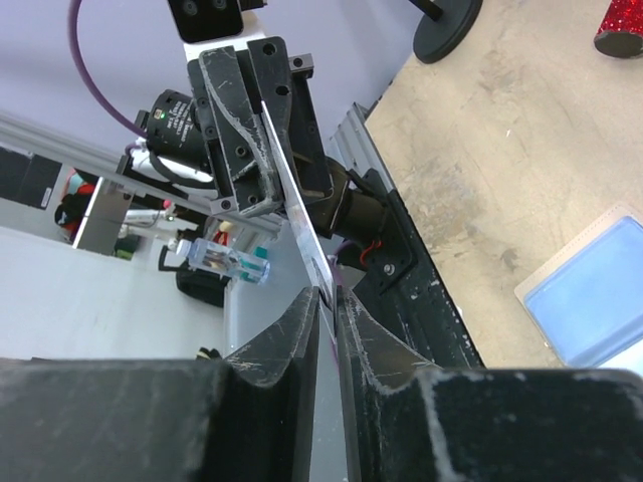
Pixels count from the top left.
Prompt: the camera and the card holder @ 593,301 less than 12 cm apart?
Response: nope

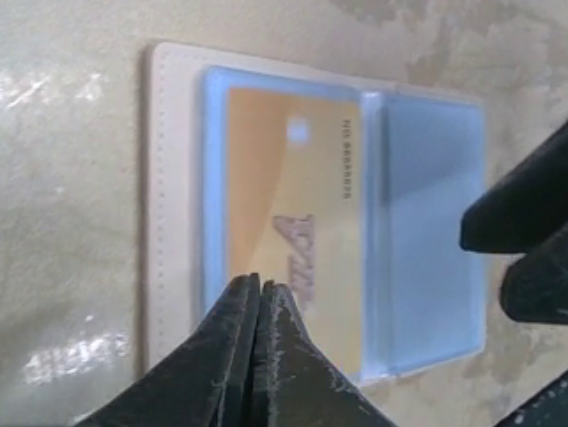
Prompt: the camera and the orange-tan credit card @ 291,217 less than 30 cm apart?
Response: yep

